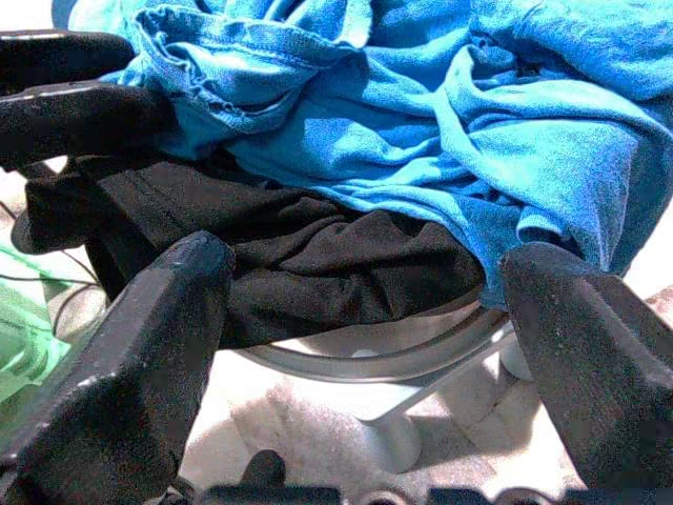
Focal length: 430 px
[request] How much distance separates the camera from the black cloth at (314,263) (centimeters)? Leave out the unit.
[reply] 17.5
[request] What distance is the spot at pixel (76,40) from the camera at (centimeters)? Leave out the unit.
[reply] 19.0
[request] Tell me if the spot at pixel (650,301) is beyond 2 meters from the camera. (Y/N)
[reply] N
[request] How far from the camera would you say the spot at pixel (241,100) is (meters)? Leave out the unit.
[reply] 0.180
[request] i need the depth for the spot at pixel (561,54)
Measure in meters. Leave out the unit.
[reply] 0.166
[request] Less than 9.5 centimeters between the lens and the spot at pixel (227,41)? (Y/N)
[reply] N
